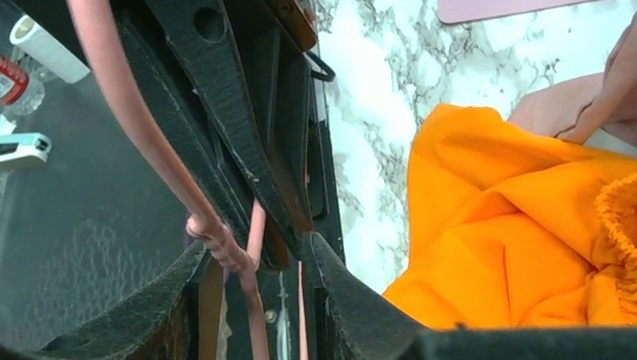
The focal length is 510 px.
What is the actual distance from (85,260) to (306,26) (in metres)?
0.509

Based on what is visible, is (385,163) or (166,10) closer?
(166,10)

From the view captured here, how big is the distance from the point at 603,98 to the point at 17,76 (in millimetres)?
748

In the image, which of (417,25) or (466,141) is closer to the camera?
(466,141)

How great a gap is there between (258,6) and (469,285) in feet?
0.878

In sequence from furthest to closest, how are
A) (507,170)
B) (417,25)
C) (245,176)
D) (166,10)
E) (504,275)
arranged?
(417,25)
(507,170)
(504,275)
(245,176)
(166,10)

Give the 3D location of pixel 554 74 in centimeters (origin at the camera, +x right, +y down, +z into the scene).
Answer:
(20.8, -9.3, 46.5)

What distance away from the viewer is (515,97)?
470 millimetres

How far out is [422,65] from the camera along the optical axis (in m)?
0.525

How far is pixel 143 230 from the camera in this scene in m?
0.573

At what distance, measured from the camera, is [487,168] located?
16.04 inches

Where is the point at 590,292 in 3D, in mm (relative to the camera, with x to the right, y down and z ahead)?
(173, 72, 338)

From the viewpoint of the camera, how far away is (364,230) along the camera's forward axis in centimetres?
47.3

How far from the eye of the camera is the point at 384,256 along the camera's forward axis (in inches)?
17.91

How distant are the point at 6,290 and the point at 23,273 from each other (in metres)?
0.031

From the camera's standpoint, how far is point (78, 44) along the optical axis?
0.451 ft

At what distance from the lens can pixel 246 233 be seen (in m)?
0.159

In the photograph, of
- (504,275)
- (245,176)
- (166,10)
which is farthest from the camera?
(504,275)

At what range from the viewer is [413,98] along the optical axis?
51.3 cm

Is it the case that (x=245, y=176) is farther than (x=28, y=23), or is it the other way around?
(x=28, y=23)

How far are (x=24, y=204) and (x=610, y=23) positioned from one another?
28.39 inches

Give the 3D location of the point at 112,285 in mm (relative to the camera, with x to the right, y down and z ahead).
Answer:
(-230, 118, 557)

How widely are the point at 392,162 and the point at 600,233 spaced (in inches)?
7.51
